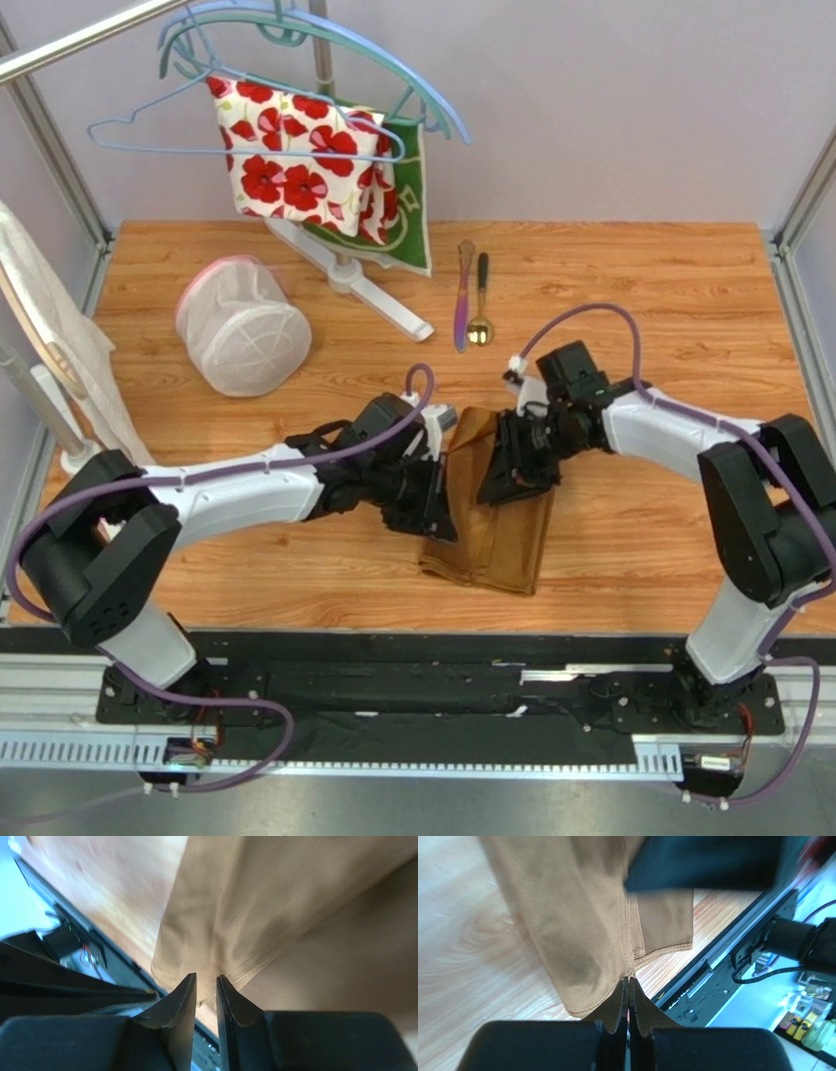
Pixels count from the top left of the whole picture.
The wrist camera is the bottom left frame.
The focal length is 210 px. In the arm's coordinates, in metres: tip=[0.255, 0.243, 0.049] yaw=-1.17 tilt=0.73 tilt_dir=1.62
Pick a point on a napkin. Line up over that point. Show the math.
Napkin: pixel (275, 909)
Spot straight below the gripper: (234, 953)
Error right in the picture ~ 0.028 m
Error up in the picture ~ 0.048 m
Picture right, in the arm's axes = (cos(yaw), sin(yaw)) = (cos(-1.17), sin(-1.17)) = (0.390, -0.921)
Picture up, in the arm's axes = (-sin(yaw), cos(yaw)) = (0.921, 0.390)
Move = error right * picture right + error up * picture up = 0.028 * (0.390, -0.921) + 0.048 * (0.921, 0.390) = (0.055, -0.007) m
New position = tip + move = (0.255, 0.243) + (0.055, -0.007) = (0.310, 0.236) m
Distance to move = sqrt(0.055**2 + (-0.007)**2) = 0.055 m
Lined up before the move (within 0.02 m)? 0.055 >= 0.02, so no
